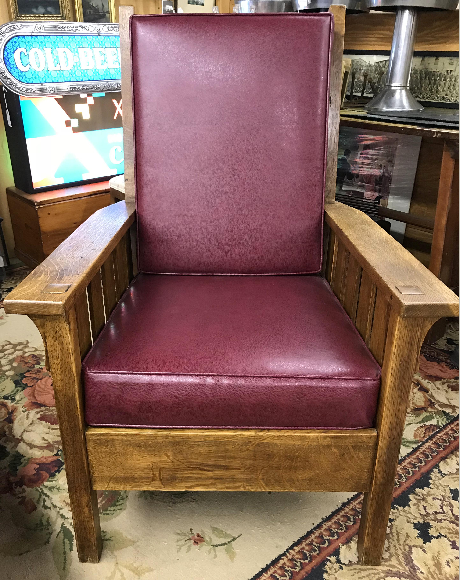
Input: The burgundy leather seat cushion seen at column 229, row 357 — real length (m)?
Output: It's about 0.58 m long.
Input: Judging by the image, how wide do you think the chair front leg seen at column 389, row 430 is (m)?
Output: Approximately 0.05 m.
Input: would the burgundy leather back cushion seen at column 230, row 140 be more than 0.2 m across
Output: yes
Input: How far away does the burgundy leather seat cushion seen at column 229, row 357 sit from the point where this was shot (m)?
Output: About 1.57 m from the camera.
Input: Estimate the actual length of the wooden slat seen at column 230, row 459. (in m)
Output: Approximately 0.58 m.
Input: how long is the chair front leg seen at column 389, row 430
(in m)
Output: Best guess, 0.50 m.
